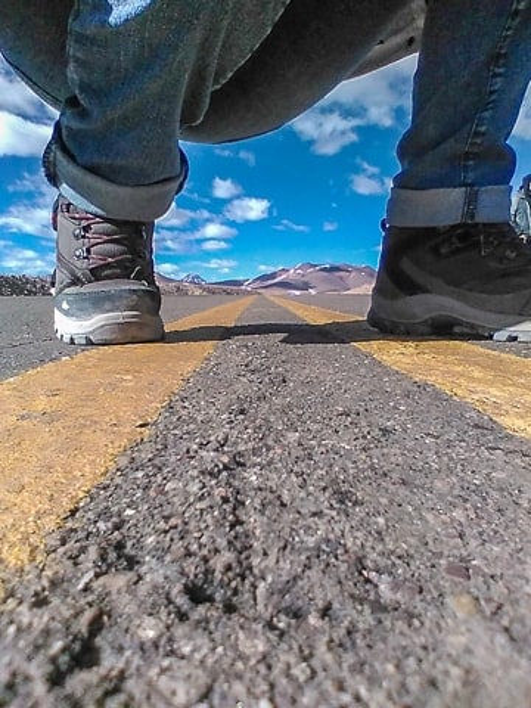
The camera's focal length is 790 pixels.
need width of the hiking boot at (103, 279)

11.3 centimetres

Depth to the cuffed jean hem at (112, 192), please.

82.6 centimetres

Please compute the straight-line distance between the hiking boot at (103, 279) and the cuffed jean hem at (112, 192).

9.4 centimetres

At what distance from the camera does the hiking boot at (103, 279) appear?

85.3 centimetres

